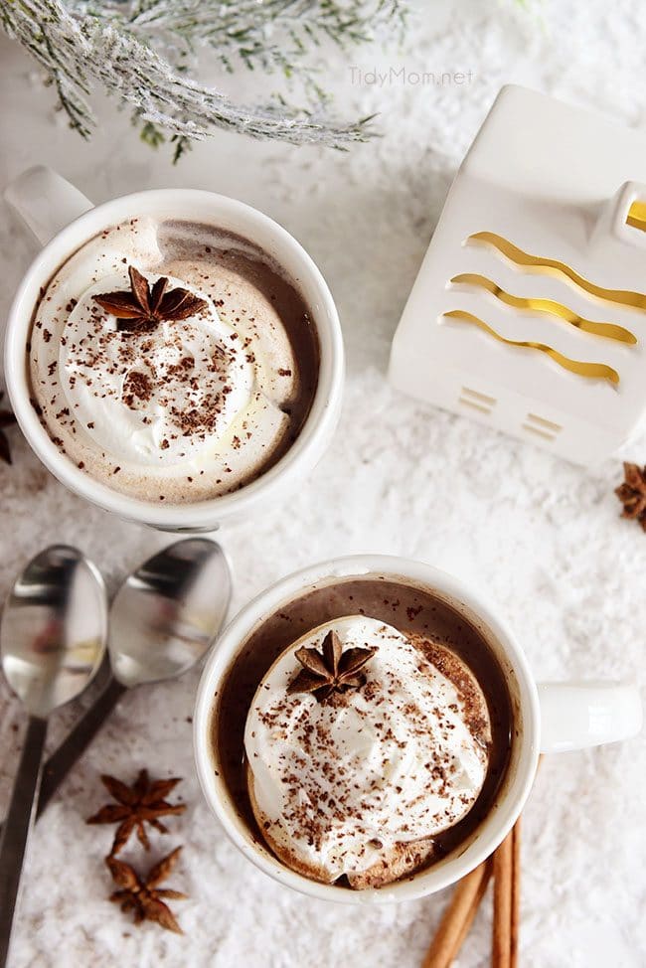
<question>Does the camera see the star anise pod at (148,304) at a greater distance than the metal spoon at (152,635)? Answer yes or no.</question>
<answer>No</answer>
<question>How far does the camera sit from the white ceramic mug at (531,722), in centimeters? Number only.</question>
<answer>36.8</answer>
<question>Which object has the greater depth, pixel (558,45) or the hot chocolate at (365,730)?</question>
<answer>pixel (558,45)</answer>
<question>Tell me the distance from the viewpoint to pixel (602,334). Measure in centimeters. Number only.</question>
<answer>36.8</answer>
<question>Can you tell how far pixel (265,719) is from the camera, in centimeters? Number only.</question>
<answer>36.6</answer>
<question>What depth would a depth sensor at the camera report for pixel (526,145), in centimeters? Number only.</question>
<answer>34.5</answer>
